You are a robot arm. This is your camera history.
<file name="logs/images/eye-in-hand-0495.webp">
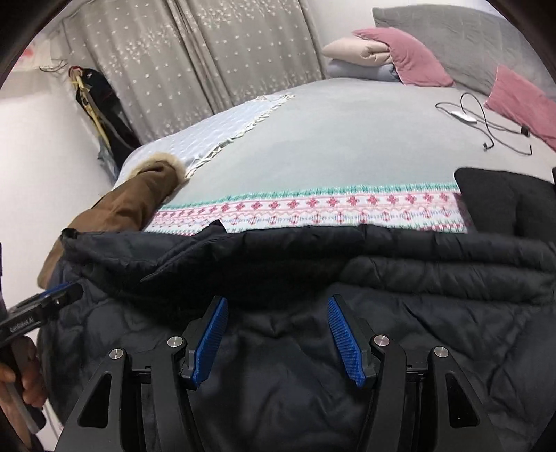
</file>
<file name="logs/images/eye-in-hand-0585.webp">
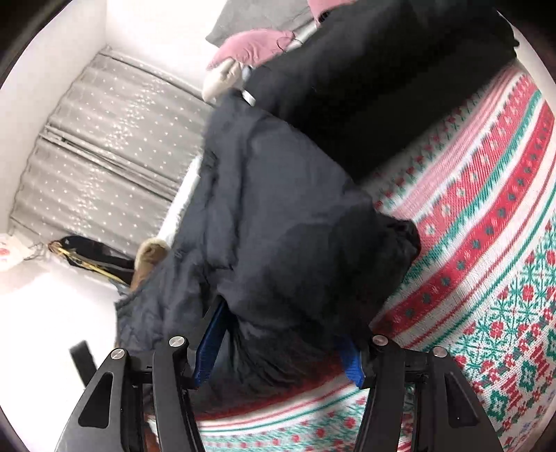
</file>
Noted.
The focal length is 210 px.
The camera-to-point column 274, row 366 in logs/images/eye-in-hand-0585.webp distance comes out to 101 millimetres.
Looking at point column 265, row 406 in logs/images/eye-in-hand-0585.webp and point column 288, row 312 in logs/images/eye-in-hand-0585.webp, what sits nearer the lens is point column 288, row 312 in logs/images/eye-in-hand-0585.webp.
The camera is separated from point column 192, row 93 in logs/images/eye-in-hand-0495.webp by 1540 millimetres.
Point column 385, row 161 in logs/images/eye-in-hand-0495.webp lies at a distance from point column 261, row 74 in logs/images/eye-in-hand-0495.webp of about 2073 millimetres.
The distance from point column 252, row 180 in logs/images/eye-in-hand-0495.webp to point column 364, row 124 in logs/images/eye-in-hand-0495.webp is 350 millimetres.
